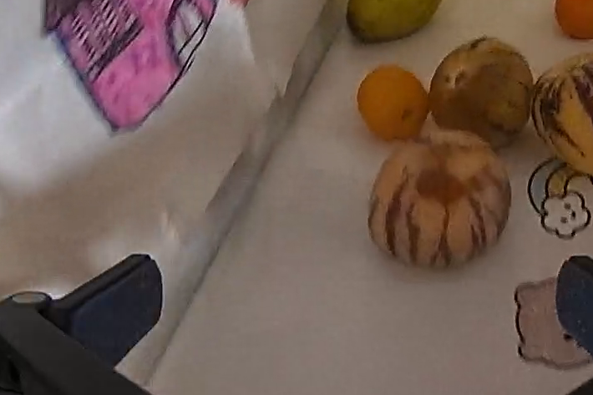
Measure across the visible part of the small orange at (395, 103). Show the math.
True size: about 3.2 cm
Edges: (357, 103), (428, 103)
Apparent size = 428 - 357 = 71 px
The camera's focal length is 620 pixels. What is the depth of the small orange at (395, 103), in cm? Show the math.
Depth = focal length * true size / apparent size = 620 * 3.2 / 71 = 27.9 cm
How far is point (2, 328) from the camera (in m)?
0.08
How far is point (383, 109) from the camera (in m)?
0.28
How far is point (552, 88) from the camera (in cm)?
23.7
